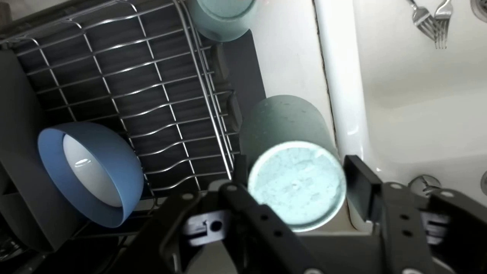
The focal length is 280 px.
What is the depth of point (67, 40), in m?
0.41
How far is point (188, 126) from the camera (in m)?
0.42
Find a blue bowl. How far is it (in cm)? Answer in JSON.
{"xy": [104, 143], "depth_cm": 36.8}
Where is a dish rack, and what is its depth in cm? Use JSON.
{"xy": [120, 69], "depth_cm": 40.6}
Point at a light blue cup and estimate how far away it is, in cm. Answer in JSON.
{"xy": [222, 17], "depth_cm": 23.5}
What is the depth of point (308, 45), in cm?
38.5
